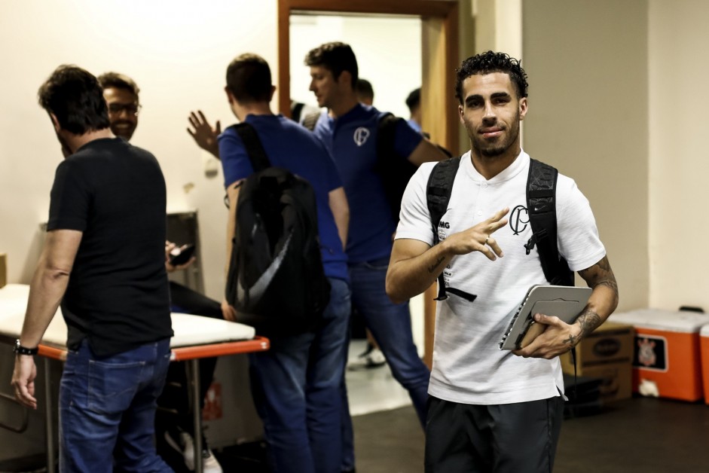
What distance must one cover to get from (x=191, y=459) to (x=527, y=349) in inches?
90.9

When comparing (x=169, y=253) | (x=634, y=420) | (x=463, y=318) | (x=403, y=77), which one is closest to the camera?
(x=463, y=318)

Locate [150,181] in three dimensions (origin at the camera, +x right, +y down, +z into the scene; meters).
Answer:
(-0.60, -0.16, 2.74)

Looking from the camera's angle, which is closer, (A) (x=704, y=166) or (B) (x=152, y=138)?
(B) (x=152, y=138)

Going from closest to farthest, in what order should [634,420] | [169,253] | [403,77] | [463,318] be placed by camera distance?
[463,318] → [169,253] → [634,420] → [403,77]

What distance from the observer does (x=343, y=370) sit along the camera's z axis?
12.2ft

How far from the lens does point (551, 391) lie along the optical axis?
2.21 m

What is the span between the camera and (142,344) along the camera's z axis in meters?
2.71

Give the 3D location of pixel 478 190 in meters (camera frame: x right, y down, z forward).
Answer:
(0.29, -0.11, 2.21)

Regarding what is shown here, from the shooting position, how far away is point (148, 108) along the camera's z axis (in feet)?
13.6

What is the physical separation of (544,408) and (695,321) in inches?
136

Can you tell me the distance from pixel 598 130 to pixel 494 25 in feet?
3.17

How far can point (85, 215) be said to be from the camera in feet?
8.41

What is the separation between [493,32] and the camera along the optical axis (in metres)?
5.08

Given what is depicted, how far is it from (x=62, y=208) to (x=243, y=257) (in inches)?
34.4

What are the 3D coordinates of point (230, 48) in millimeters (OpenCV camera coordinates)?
(-573, -871, 4312)

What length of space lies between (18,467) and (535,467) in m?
2.67

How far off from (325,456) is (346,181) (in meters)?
1.15

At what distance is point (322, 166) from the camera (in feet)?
11.8

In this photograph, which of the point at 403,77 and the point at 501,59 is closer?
the point at 501,59

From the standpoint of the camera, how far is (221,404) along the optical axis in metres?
4.40

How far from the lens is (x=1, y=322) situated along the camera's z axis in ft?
11.0

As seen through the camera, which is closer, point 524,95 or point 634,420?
point 524,95
